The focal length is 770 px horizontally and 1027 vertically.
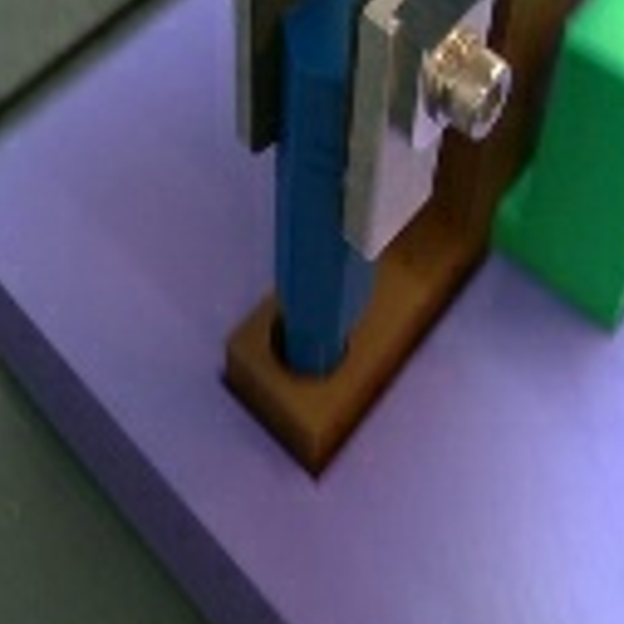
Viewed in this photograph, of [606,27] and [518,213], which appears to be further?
[518,213]

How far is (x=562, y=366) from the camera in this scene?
195mm

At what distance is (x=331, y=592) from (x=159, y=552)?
0.238 ft

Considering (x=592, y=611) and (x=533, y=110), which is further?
(x=533, y=110)

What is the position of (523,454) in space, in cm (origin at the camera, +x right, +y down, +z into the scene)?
(5.0, 2.5, 18.3)

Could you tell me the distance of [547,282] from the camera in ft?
0.68

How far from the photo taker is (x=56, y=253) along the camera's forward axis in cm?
21.2

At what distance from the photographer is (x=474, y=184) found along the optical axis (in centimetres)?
19.1

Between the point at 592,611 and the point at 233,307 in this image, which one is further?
the point at 233,307

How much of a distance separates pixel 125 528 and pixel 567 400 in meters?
0.13

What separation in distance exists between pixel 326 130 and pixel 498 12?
0.05 meters

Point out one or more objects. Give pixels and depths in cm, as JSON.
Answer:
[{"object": "purple slab", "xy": [601, 611], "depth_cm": 16.5}, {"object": "board", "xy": [341, 415], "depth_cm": 17.8}, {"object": "green block", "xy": [616, 135], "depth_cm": 17.4}]

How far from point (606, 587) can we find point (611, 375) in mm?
44

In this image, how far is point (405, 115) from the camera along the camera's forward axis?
0.12 m

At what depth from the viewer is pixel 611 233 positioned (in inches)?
7.35

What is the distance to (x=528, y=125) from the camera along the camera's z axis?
0.20 meters

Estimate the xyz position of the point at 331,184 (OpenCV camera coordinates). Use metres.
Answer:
(0.004, -0.018, 0.146)

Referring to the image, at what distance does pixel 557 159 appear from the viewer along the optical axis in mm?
188
